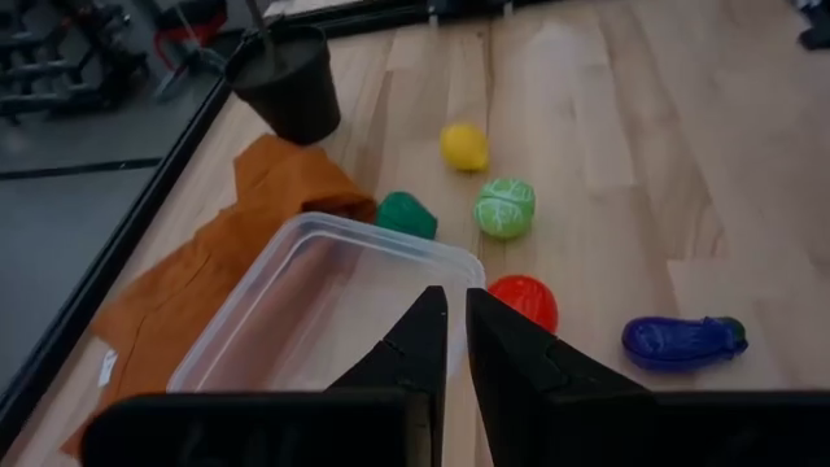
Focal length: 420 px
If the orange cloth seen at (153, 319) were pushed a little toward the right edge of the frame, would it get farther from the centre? no
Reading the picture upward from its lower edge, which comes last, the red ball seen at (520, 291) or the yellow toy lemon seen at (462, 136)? the yellow toy lemon
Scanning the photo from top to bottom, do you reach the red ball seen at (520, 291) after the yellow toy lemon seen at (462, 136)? yes
